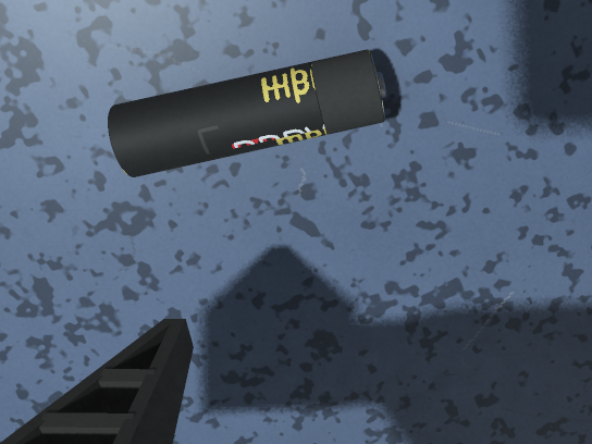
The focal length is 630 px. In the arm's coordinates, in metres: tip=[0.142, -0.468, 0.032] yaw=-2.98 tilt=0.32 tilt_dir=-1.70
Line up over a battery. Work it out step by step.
Battery: at (247, 113)
Where the gripper would land: (409, 229)
Offset right in the image: about -0.032 m
Offset up in the image: about 0.029 m
Image right, in the arm's axes = (cos(yaw), sin(yaw)) = (cos(-2.98), sin(-2.98)) = (-0.987, -0.161)
Image up, in the arm's axes = (-sin(yaw), cos(yaw)) = (0.161, -0.987)
Move = offset right * image right + offset up * image up = -0.032 * (-0.987, -0.161) + 0.029 * (0.161, -0.987) = (0.036, -0.023) m
New position = tip + move = (0.142, -0.468) + (0.036, -0.023) = (0.178, -0.491) m
Length of the move = sqrt(0.036^2 + (-0.023)^2) = 0.043 m
Lined up before moving (within 0.02 m)? 0.043 >= 0.02, so no
